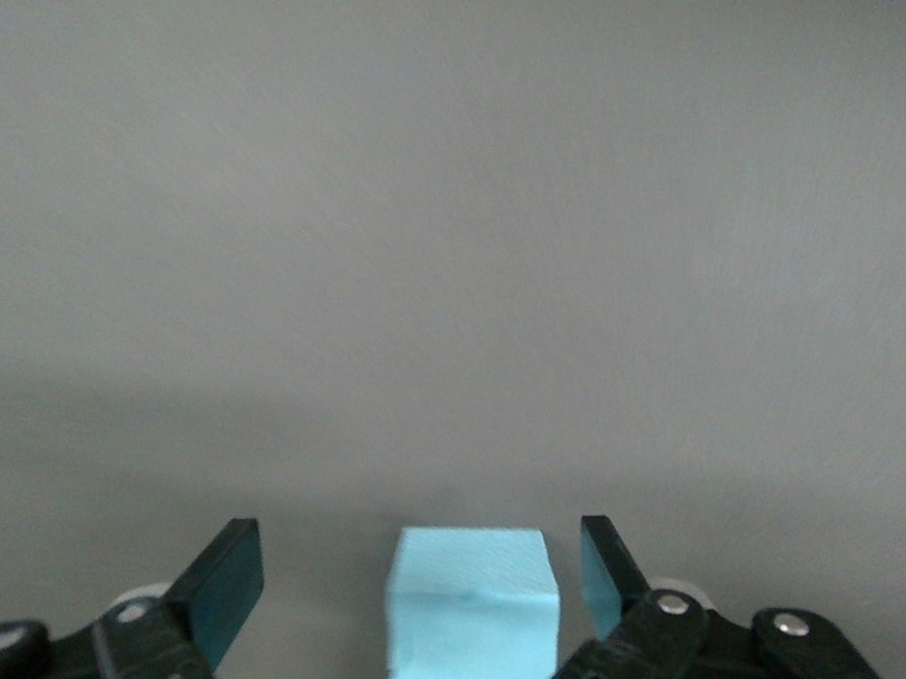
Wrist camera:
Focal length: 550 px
- Advance the TCP 30 millimetres along its approach direction: would it remain short of the blue block? Return a boolean.
- false
- How far apart sideways are the gripper tips and the blue block, and in what direction? No need to be exact. Spell it out.
- fifteen millimetres to the right
- wrist camera vertical offset from the tool axis to the blue block
No need to be exact. Spell it out.
- twenty-six millimetres down
